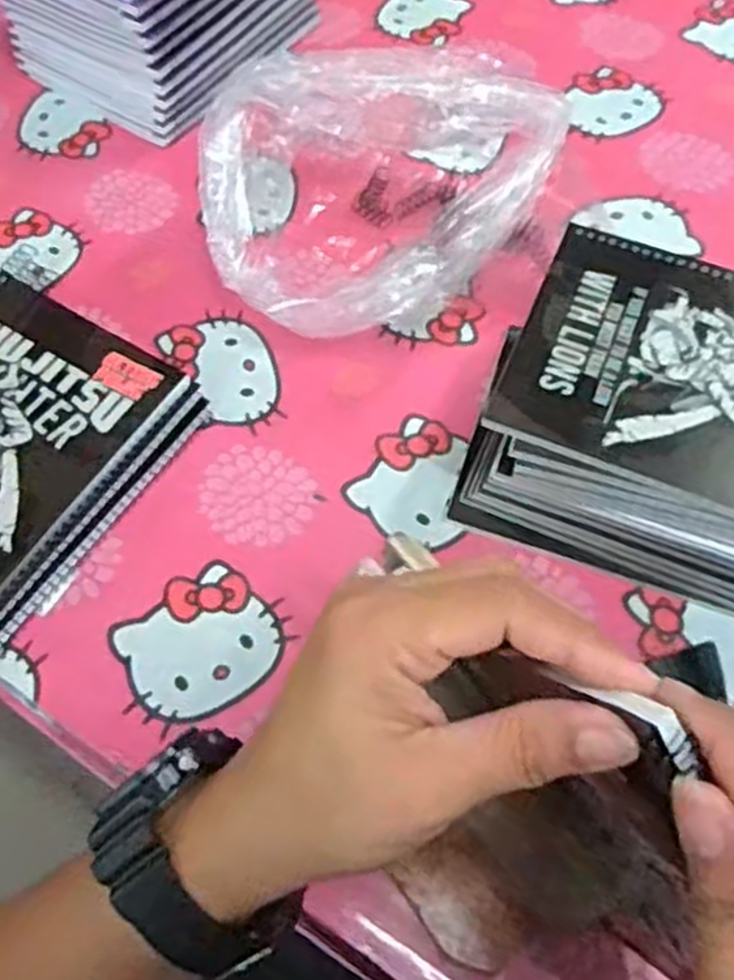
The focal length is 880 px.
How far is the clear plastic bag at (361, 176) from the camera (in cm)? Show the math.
Opposite edges: (198, 145), (563, 145)
Physical span ≈ 22.7 cm
Apparent span = 563 - 198 = 365 px
Distance from the camera = focal length × physical span / apparent span = 880 × 22.7 / 365 = 54.7 cm
